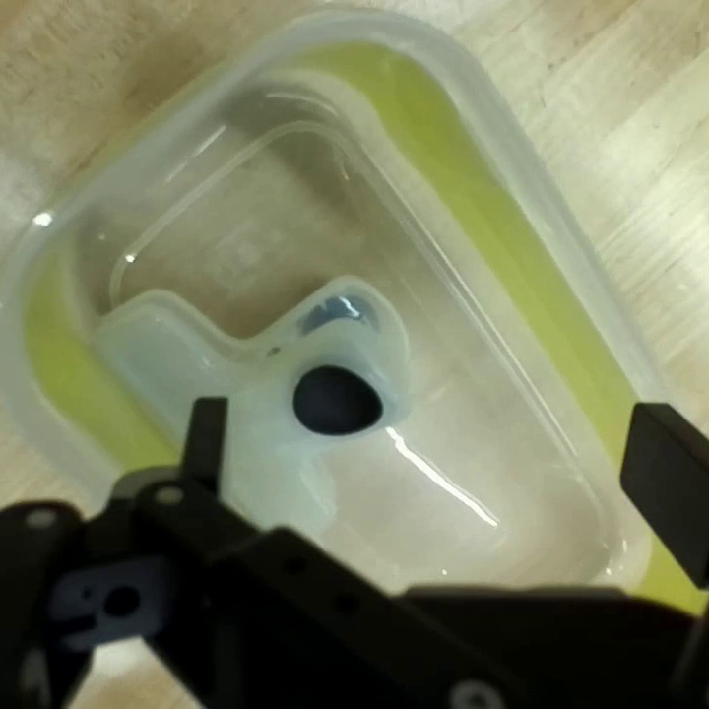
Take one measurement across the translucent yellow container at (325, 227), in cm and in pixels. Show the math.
True size ≈ 19.0 cm
Opposite edges: (1, 279), (624, 313)
Apparent size = √((624 − 1)² + (313 − 279)²) = 624 px
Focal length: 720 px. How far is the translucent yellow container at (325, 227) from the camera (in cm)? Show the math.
Distance = focal length × true size ÷ apparent size = 720 × 19.0 ÷ 624 = 21.9 cm
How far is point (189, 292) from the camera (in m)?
0.207
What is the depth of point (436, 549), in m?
0.254
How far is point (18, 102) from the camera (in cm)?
18.3
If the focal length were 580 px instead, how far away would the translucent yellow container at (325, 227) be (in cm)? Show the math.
Distance = focal length × true size ÷ apparent size = 580 × 19.0 ÷ 624 = 17.7 cm
